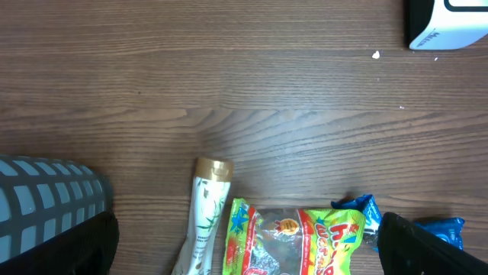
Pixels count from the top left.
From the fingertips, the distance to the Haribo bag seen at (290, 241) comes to 23.7 centimeters.
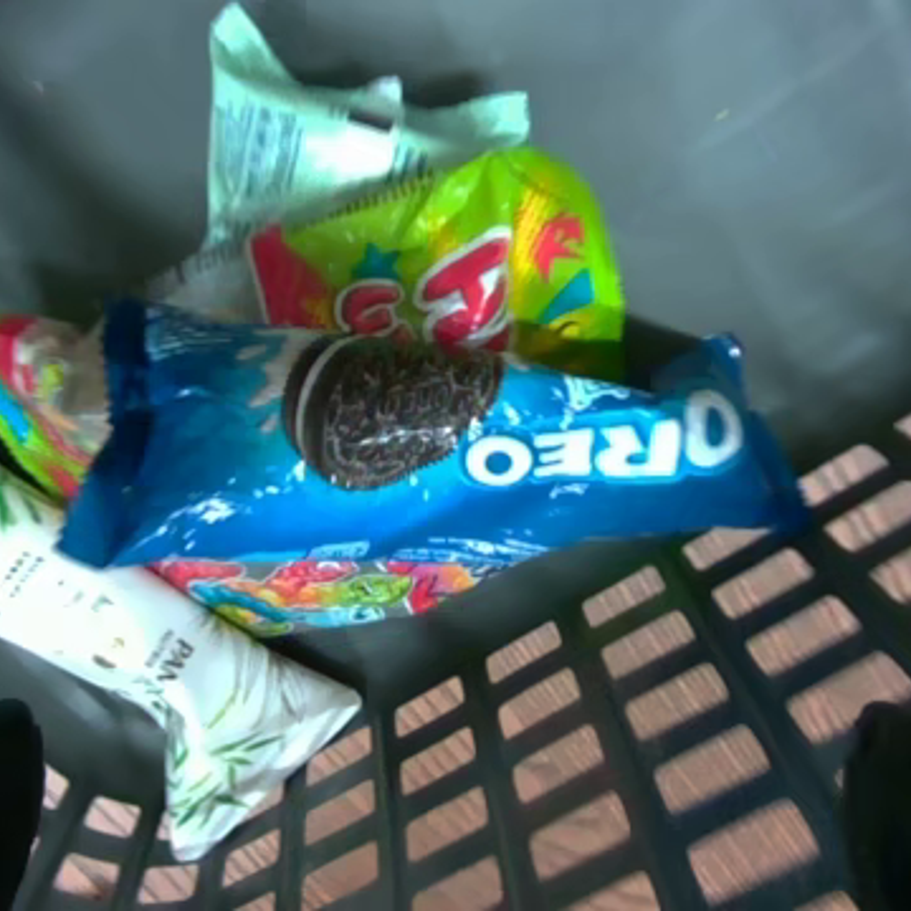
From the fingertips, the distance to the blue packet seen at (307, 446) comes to 8.6 centimeters.
